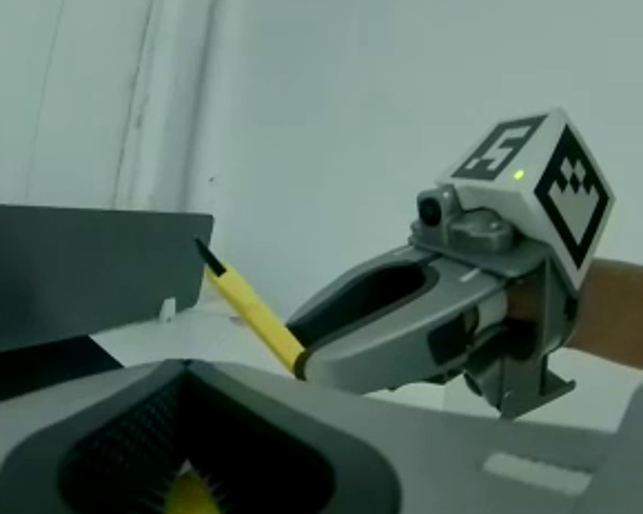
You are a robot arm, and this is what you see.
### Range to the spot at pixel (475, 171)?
About 8.0 inches

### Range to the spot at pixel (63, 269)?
About 16.4 inches

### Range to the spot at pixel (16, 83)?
About 13.2 inches

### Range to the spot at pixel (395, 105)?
About 33.1 inches

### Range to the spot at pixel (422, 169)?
About 33.6 inches

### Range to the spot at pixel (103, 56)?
About 18.7 inches

